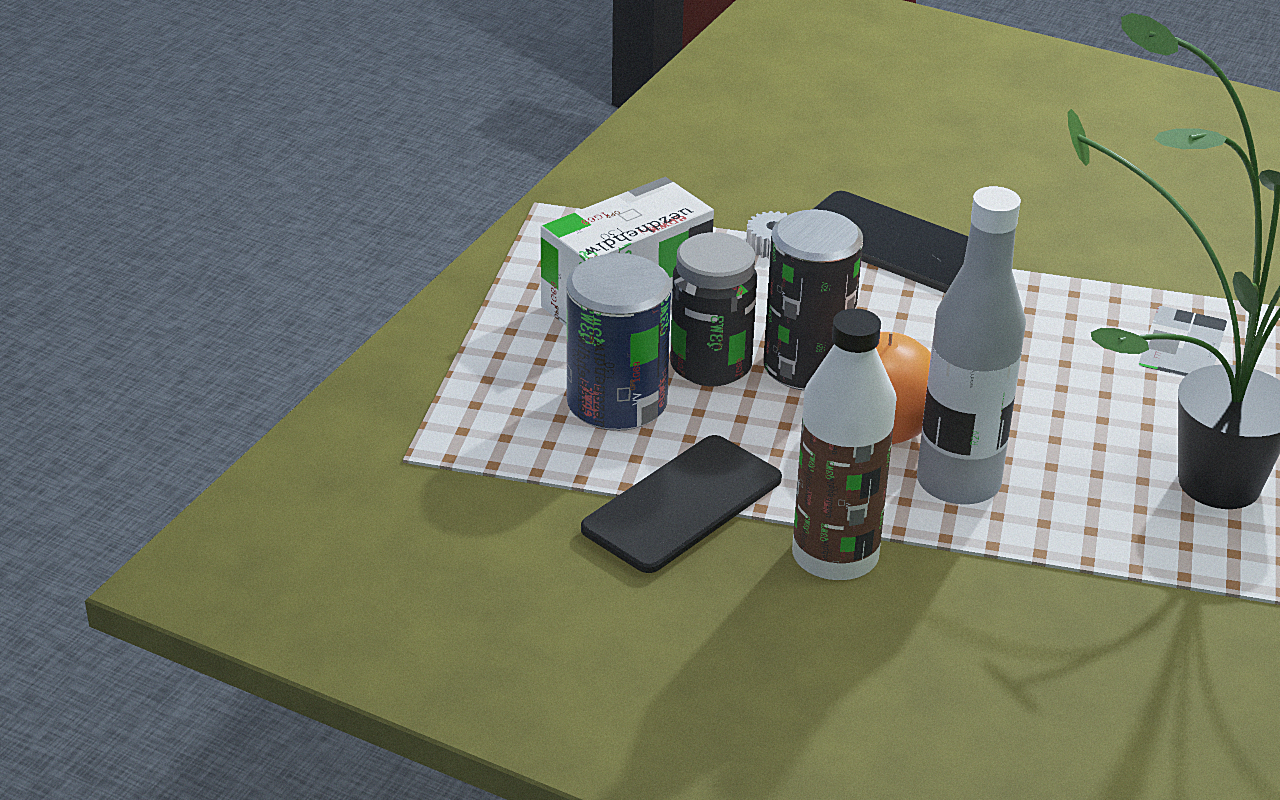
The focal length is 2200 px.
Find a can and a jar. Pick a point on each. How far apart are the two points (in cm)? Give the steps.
Can: at (808, 291), depth ≈ 157.3 cm
Jar: at (713, 309), depth ≈ 158.4 cm
Offset across the image ≈ 6.9 cm
Depth offset = 158.4 − 157.3 = 1.1 cm
Distance = √(offset across the image² + depth offset²) = √(6.9² + 1.1²) = 7.0 cm
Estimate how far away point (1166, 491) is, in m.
1.545
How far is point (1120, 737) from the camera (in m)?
1.357
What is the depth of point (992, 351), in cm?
145.1
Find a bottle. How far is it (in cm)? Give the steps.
Position in the image: (844, 453)
Edges: (800, 440), (890, 448)
Apparent size = √((890 − 800)² + (448 − 440)²) = 90 px
Real size ≈ 5.8 cm
Depth = focal length × real size / apparent size = 2200 × 5.8 / 90 = 141.8 cm
